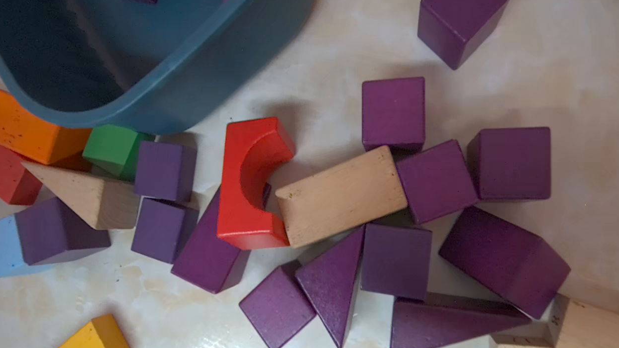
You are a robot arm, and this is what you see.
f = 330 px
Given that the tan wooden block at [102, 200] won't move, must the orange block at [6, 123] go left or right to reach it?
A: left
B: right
B
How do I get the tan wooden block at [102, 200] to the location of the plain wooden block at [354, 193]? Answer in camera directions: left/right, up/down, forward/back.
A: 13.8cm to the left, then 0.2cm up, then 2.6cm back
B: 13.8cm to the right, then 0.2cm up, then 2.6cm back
B
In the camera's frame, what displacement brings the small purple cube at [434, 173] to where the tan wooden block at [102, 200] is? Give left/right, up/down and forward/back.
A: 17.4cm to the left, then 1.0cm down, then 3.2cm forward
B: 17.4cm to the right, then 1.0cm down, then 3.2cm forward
A
